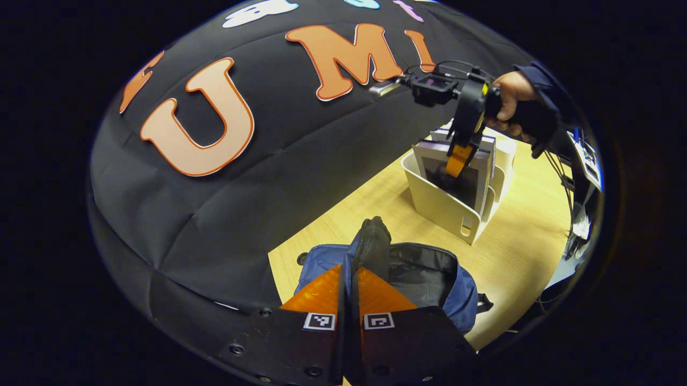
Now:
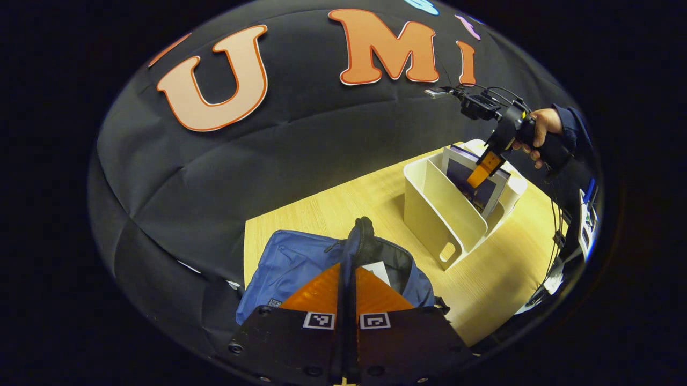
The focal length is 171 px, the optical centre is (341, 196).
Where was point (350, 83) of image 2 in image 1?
[328, 98]
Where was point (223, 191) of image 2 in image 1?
[239, 227]
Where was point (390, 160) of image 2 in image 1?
[386, 161]
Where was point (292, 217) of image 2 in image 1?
[310, 238]
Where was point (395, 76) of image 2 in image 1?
[364, 81]
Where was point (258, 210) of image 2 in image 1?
[277, 240]
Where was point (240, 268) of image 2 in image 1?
[274, 297]
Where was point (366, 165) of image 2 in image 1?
[365, 172]
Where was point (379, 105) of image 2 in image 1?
[359, 113]
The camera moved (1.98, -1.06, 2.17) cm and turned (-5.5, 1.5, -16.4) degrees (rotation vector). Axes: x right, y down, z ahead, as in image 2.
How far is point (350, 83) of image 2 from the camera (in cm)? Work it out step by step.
Same point in image 1: (328, 98)
Lens distortion: too large to triangulate
Depth ≈ 34.9 cm
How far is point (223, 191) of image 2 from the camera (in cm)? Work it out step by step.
Same point in image 1: (239, 227)
Lens distortion: too large to triangulate
Depth ≈ 45.6 cm
